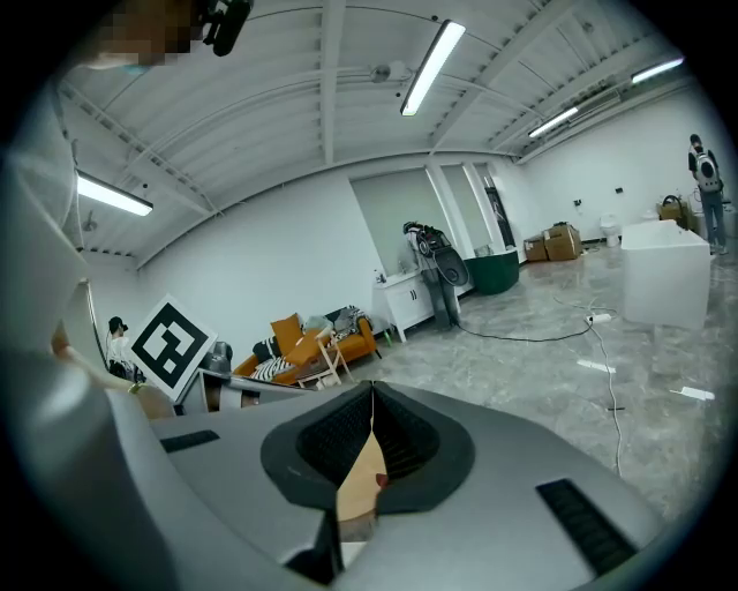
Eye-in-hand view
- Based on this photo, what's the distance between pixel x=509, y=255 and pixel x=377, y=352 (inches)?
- 97.4 inches.
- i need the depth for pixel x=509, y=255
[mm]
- 2277 millimetres.
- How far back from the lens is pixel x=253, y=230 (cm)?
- 215.5 centimetres.
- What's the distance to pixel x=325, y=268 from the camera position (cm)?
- 240.4 centimetres.
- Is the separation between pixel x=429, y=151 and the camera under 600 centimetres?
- Yes.
